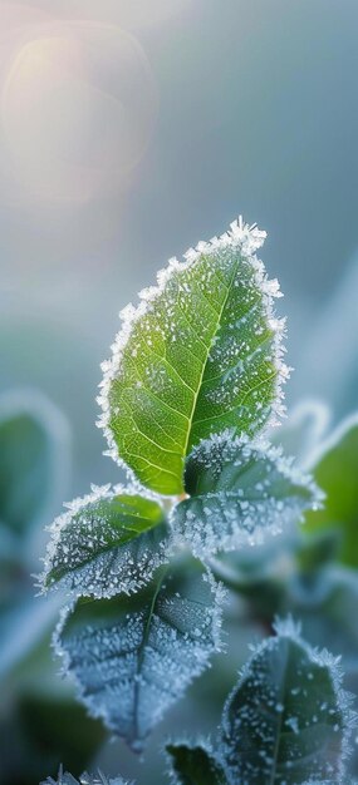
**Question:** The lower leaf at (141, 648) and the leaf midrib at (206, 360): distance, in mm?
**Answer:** Approximately 36 millimeters.

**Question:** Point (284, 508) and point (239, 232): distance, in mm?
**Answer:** Approximately 34 millimeters.

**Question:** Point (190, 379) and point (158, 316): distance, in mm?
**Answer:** Approximately 10 millimeters.

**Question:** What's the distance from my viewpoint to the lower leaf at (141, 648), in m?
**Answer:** Approximately 0.163 meters.

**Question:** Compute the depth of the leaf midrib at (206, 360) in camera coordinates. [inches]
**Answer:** Approximately 6.6 inches.

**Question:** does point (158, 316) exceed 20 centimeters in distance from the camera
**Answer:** No.

